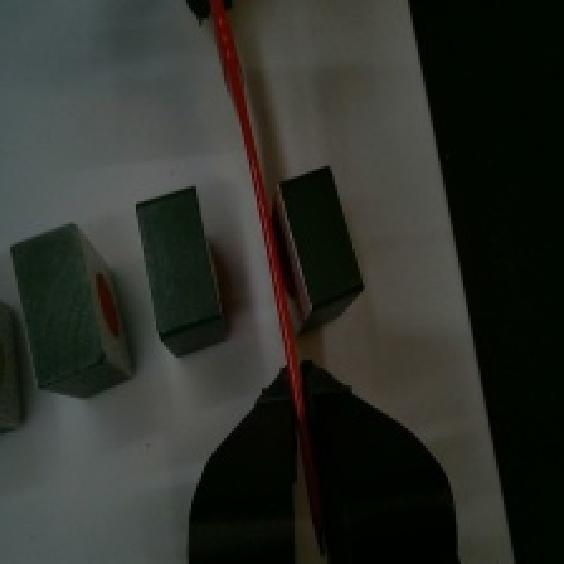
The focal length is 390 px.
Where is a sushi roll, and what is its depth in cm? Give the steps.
Location: (187, 273)
Endpoints: (149, 278), (213, 266)
Size in pixels = √((213 - 149)² + (278 - 266)²) = 65 px
Actual size ≈ 2.0 cm
Depth = focal length × actual size / size in pixels = 390 × 2.0 / 65 = 12.0 cm
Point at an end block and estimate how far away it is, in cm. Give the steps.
Location: (326, 240)
Endpoints: (289, 254), (349, 237)
Size in pixels = √((349 - 289)² + (254 - 237)²) = 62 px
Actual size ≈ 1.9 cm
Depth = focal length × actual size / size in pixels = 390 × 1.9 / 62 = 12.0 cm
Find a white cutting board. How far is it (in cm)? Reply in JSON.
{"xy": [122, 114], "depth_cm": 16.7}
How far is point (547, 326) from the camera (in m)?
0.17
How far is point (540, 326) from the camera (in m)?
0.17
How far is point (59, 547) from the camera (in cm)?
13.8
